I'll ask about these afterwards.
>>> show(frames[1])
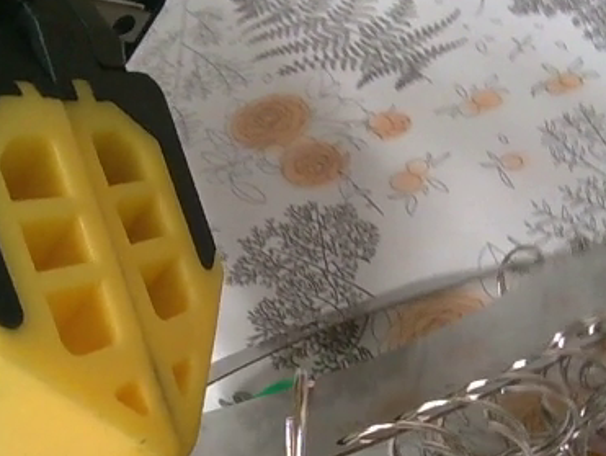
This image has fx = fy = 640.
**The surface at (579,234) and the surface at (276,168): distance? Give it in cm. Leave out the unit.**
12.5

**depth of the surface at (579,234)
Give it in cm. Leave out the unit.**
22.9

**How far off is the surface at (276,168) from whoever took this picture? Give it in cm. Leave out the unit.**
28.3

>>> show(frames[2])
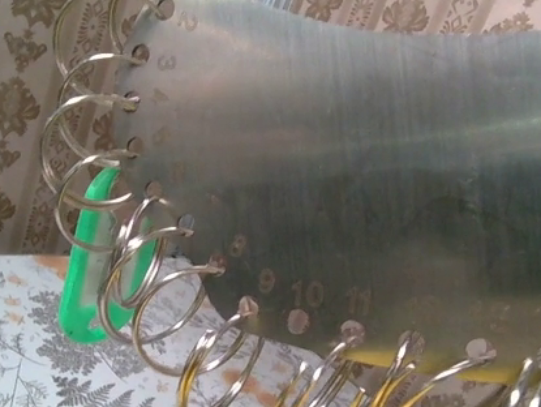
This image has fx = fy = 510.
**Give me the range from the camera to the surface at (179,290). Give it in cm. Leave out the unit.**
68.1

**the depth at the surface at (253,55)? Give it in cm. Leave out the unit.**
9.0

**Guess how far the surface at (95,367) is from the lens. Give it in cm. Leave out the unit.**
46.4

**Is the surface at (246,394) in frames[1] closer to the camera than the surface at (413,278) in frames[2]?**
no

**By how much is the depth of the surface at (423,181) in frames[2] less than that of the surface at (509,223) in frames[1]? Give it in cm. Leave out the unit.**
16.0

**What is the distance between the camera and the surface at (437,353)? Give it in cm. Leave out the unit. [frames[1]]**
20.2

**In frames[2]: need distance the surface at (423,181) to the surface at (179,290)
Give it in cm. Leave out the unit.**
63.2

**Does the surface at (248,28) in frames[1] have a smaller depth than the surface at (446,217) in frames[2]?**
no

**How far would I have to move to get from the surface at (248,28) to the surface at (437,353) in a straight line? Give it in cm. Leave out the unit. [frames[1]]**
24.1

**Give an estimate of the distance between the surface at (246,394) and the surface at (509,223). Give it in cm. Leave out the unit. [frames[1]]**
11.4

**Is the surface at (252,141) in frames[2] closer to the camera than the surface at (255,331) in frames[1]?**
yes

